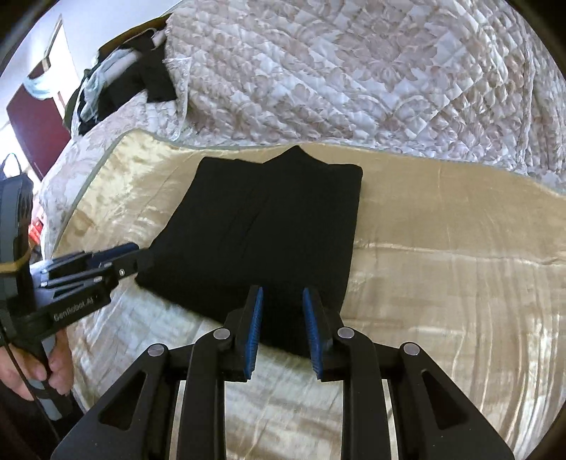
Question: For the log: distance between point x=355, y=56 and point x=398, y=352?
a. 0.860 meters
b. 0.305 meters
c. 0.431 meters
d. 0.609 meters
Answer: c

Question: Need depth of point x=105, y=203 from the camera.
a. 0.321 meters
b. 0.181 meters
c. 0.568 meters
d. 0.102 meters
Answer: a

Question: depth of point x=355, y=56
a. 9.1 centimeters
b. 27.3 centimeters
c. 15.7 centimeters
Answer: b

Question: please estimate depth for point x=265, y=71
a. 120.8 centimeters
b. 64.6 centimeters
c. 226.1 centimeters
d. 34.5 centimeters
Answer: d

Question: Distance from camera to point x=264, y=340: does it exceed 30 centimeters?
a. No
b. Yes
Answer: a

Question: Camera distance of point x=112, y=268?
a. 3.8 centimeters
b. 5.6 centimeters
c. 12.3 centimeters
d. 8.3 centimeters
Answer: c

